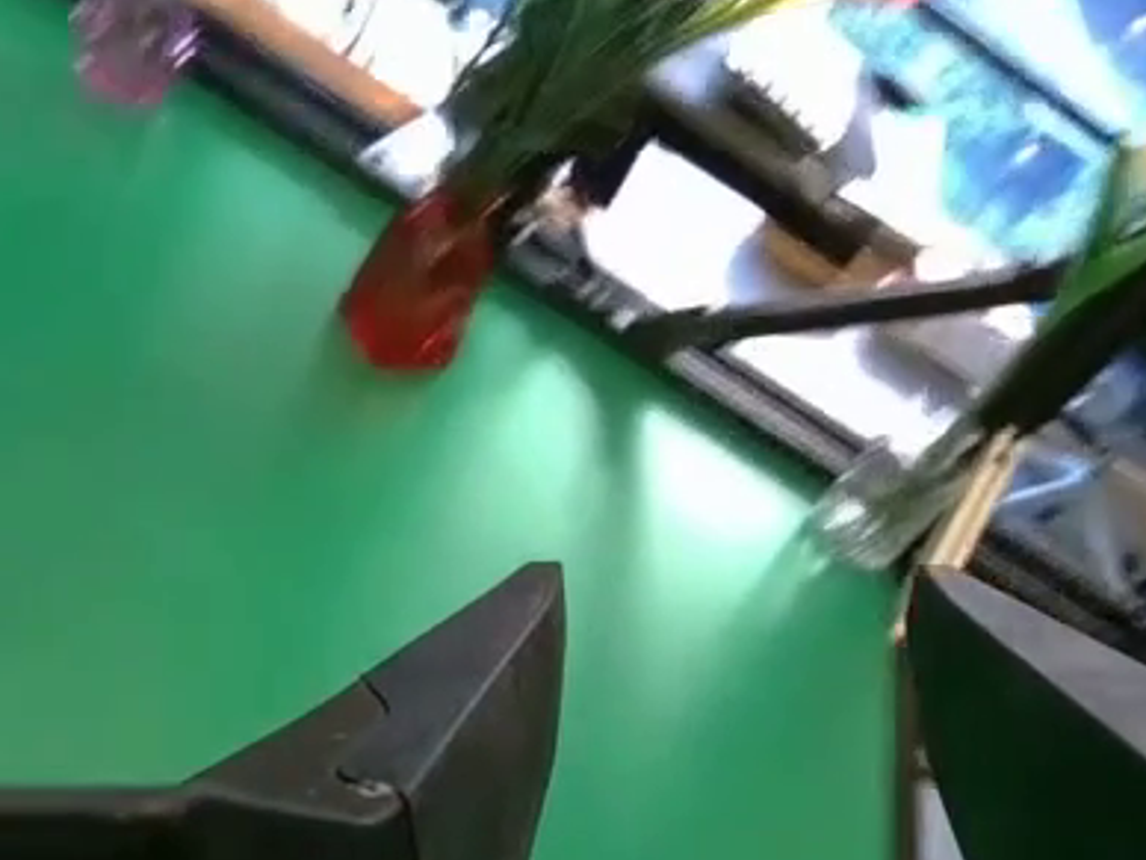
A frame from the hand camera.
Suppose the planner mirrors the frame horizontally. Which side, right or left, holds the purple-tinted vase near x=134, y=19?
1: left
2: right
2
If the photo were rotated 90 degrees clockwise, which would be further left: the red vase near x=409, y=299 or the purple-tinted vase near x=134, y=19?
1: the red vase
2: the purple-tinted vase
1
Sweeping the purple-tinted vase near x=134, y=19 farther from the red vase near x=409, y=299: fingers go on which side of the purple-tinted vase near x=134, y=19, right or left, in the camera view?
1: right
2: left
1
